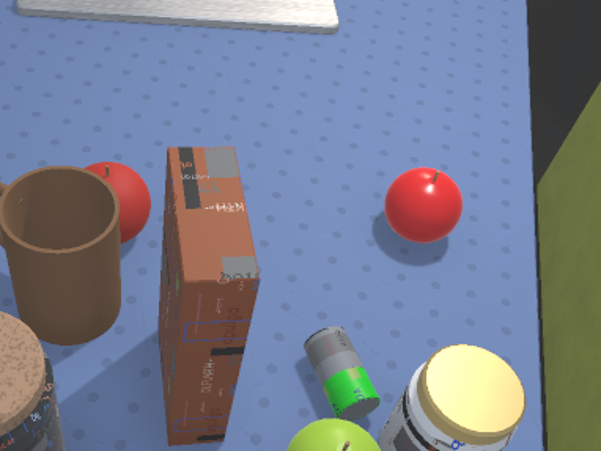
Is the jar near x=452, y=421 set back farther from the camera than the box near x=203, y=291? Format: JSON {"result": true}
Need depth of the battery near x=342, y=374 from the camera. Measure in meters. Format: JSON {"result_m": 0.520}
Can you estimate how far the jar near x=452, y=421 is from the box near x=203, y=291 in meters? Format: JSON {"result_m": 0.172}
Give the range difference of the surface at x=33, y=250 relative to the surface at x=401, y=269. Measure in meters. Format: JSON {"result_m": -0.185}
